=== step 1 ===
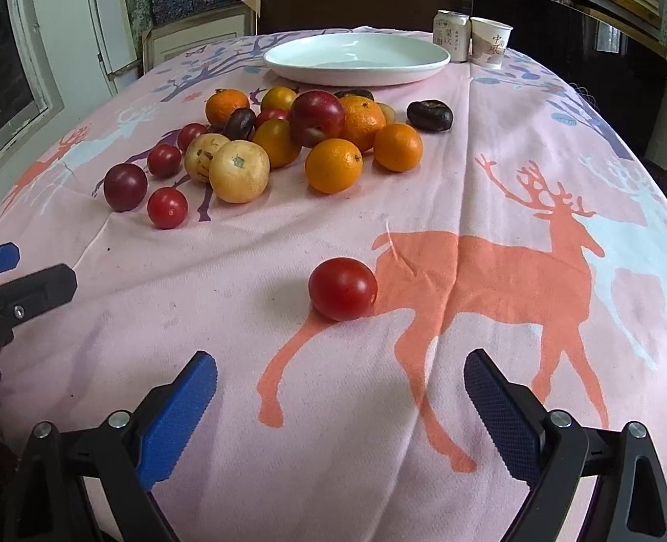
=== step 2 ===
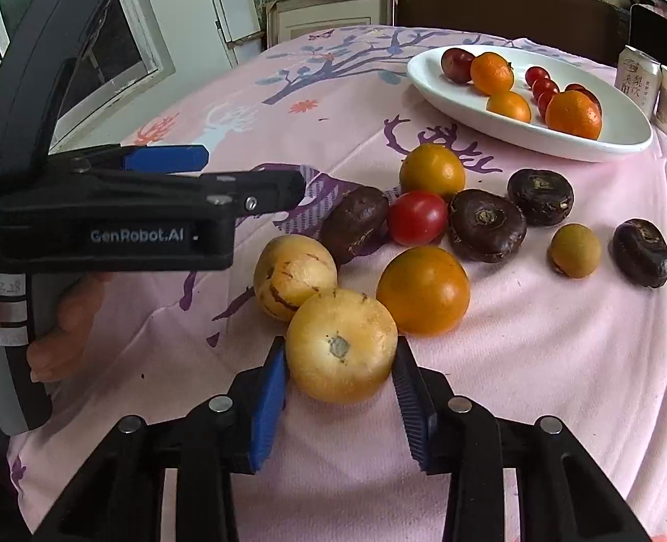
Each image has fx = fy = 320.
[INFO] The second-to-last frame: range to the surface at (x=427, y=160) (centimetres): 22.3
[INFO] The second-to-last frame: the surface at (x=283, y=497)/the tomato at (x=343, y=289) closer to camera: surface at (x=283, y=497)
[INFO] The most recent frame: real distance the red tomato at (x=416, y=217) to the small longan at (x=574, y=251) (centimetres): 8.3
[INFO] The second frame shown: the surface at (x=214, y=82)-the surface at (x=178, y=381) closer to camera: surface at (x=178, y=381)
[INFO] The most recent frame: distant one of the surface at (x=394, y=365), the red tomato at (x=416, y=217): red tomato at (x=416, y=217)
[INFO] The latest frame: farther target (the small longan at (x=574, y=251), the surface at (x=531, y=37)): surface at (x=531, y=37)
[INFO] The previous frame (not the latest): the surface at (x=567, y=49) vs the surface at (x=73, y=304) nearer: surface at (x=73, y=304)
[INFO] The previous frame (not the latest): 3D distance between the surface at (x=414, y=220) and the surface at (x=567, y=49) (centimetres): 271.7
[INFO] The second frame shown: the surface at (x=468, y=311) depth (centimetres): 13.5
